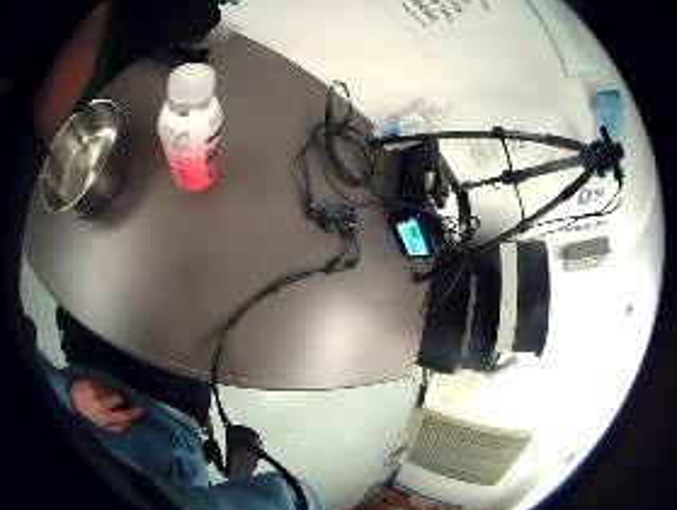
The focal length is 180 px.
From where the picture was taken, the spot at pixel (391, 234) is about 45 cm away.
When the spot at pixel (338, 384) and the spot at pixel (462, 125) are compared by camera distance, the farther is the spot at pixel (462, 125).
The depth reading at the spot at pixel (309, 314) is 31 cm.
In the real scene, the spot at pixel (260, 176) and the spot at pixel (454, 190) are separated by 65 cm, point to point.
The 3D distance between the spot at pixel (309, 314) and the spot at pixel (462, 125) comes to 63 cm.
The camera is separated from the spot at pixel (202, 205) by 23 cm.
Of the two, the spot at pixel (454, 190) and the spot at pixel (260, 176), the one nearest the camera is the spot at pixel (260, 176).
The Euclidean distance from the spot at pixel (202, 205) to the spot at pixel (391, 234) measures 41 cm.
